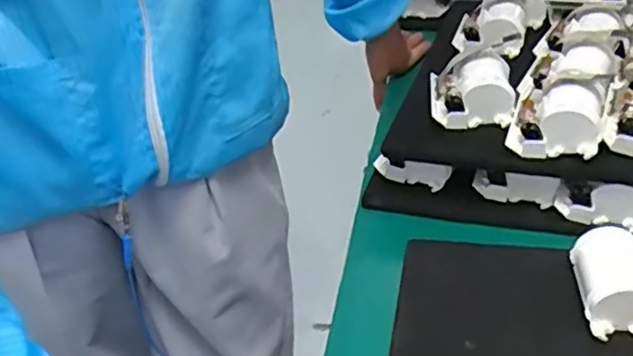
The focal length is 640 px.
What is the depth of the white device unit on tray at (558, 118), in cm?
52.9
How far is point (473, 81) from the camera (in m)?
0.56
